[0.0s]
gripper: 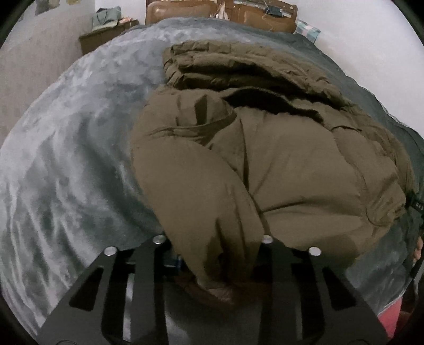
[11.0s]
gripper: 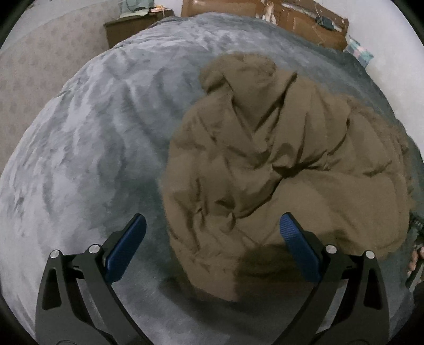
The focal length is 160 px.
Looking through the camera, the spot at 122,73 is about 0.319 m away.
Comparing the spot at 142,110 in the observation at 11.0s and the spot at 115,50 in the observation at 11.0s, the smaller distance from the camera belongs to the spot at 142,110 in the observation at 11.0s.
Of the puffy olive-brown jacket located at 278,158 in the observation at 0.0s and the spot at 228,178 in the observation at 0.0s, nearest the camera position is the spot at 228,178 in the observation at 0.0s.
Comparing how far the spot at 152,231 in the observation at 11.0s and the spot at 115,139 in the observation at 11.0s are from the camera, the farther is the spot at 115,139 in the observation at 11.0s.
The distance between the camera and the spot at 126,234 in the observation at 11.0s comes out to 0.083 m.
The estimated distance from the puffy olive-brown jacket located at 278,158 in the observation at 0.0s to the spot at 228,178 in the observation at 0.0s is 0.057 m.
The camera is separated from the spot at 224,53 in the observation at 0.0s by 0.245 m.
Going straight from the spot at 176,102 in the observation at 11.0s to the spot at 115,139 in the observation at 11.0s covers 0.131 m.
